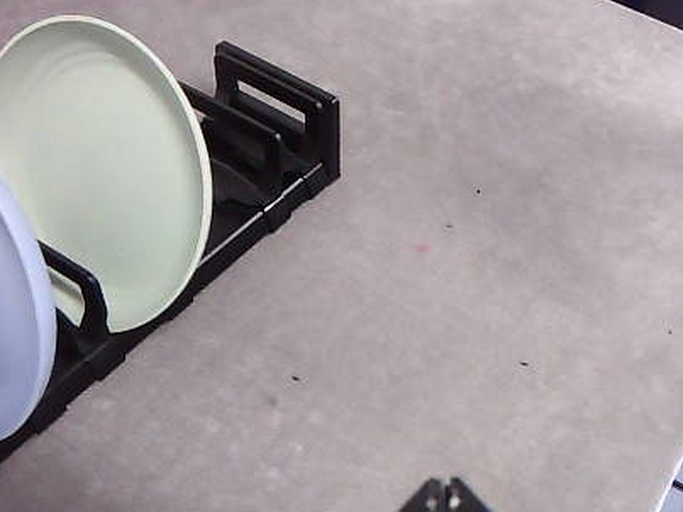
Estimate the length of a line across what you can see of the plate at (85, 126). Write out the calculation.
Physical size ≈ 18.2 cm
Edges: (18, 33), (190, 275)
Apparent size = sqrt((190 - 18)^2 + (275 - 33)^2) = 297 px
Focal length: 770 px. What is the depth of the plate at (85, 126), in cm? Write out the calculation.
Depth = focal length * physical size / apparent size = 770 * 18.2 / 297 = 47.2 cm
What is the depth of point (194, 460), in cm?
49.0
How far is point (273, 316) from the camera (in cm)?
56.5
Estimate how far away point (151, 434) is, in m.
0.498
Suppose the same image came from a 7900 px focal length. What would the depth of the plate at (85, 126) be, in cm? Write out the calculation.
Depth = focal length * physical size / apparent size = 7900 * 18.2 / 297 = 484.1 cm
